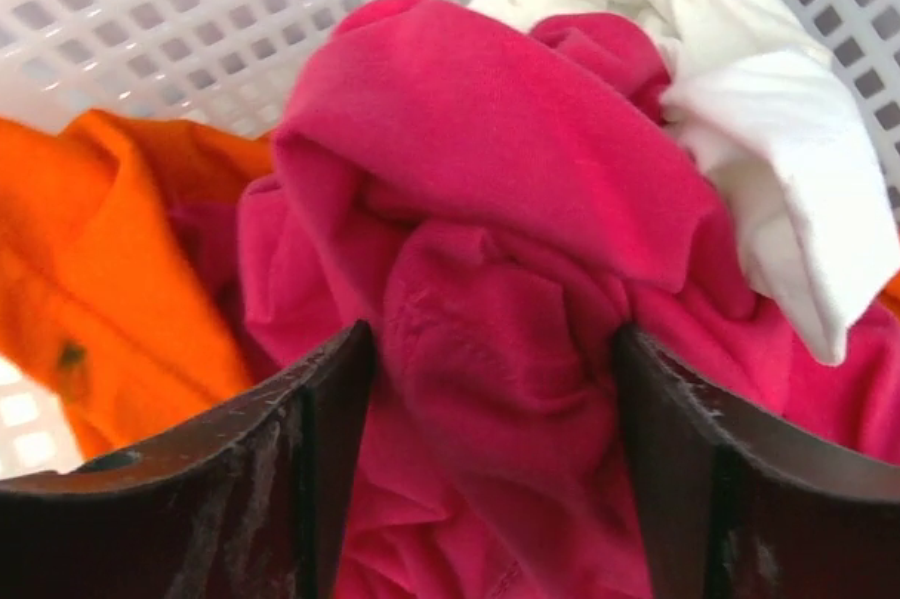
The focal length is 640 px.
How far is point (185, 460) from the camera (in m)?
0.07
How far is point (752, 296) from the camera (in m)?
0.13
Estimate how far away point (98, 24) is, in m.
0.16
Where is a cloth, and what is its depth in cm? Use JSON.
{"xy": [25, 235], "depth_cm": 15.5}
